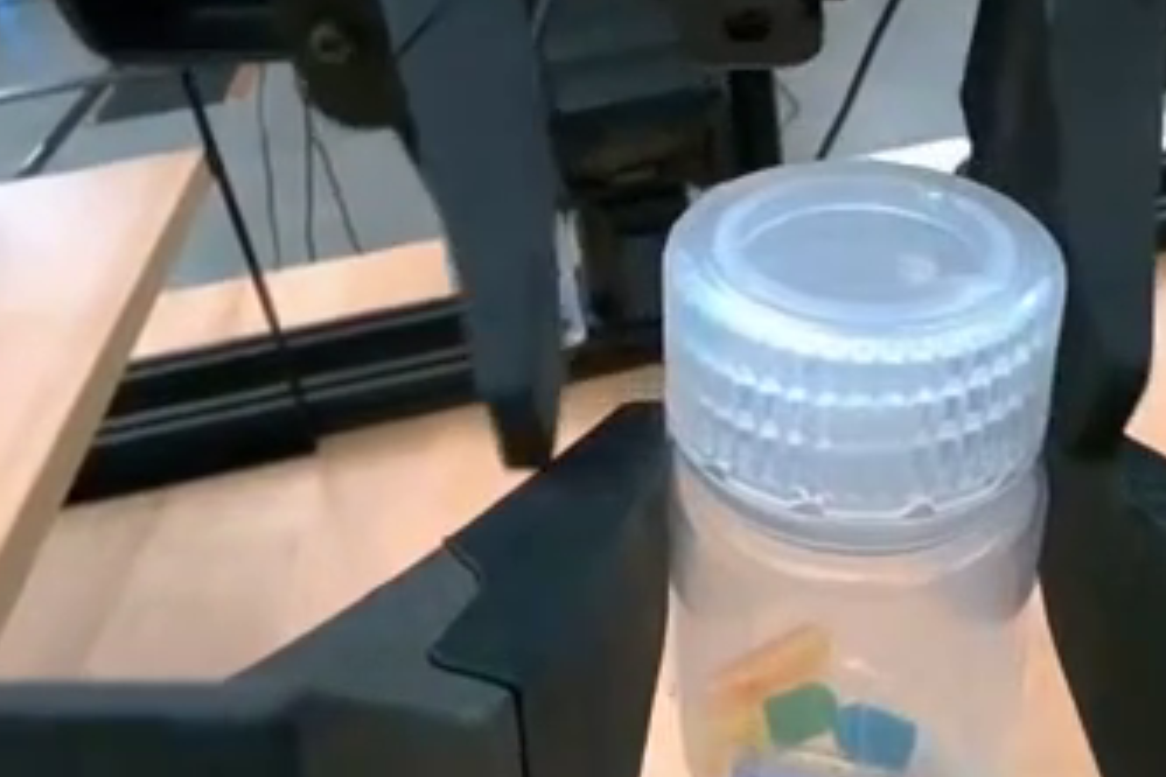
Operator: For a two-finger grasp, how wide is the white cap at (863, 278)?
(A) 3 cm (B) 14 cm (C) 5 cm (D) 8 cm
Robot: A
